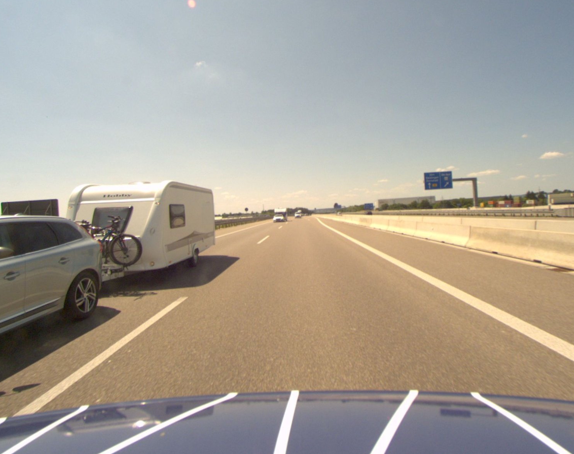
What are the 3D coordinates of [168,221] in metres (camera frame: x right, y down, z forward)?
(-2.88, -0.14, 8.64)

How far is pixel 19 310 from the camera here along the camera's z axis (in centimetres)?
429

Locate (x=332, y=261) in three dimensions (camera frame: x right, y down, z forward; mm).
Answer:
(1500, 1121, 11398)

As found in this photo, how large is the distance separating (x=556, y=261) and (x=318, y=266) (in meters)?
5.96

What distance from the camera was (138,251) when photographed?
7.66 meters

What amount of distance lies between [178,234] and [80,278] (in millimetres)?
3987

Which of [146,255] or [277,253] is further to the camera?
[277,253]

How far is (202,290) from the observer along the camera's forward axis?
7884 mm

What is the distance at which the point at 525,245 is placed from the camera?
9.61m

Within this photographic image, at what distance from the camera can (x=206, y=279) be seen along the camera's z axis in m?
9.26

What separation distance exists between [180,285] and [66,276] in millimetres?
3532

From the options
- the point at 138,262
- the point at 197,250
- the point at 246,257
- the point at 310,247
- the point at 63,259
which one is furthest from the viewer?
the point at 310,247

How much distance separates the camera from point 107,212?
842 cm

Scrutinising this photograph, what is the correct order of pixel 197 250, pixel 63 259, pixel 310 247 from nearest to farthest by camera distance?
pixel 63 259, pixel 197 250, pixel 310 247

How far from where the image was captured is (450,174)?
77050mm

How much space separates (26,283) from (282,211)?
6496 centimetres

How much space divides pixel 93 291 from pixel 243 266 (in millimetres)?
5718

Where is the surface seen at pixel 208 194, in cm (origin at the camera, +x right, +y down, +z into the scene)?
(-280, -118, 1257)

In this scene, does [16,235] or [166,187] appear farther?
[166,187]

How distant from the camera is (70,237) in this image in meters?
5.69

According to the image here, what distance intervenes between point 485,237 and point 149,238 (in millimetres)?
10473

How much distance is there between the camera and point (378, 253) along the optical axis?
1303 centimetres

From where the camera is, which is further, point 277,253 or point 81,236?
point 277,253
